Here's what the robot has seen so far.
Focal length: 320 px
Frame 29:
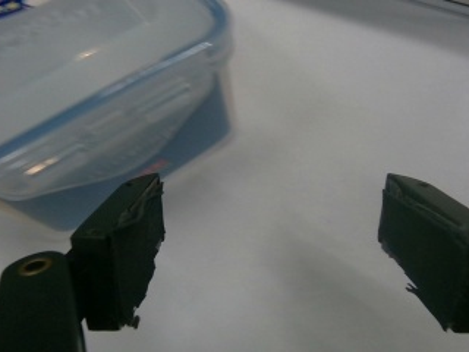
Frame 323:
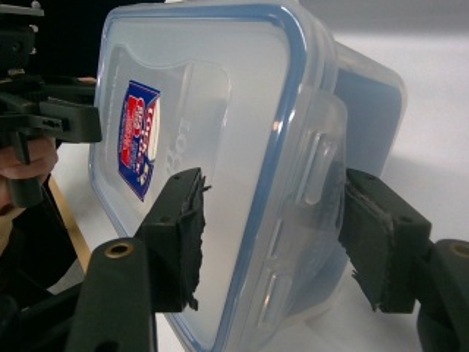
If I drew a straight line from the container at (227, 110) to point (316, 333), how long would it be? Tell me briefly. Somewhere around 11.5 cm.
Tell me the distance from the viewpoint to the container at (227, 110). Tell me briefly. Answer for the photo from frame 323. Roughly 9.9 cm.
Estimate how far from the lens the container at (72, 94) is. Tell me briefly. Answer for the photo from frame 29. Close to 21.2 cm.
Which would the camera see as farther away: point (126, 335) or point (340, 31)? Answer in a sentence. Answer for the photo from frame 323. Point (340, 31), it's more distant.
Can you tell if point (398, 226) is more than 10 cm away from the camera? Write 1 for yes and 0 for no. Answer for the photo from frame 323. 0
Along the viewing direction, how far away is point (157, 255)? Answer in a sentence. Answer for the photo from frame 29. The depth is 15.1 cm.
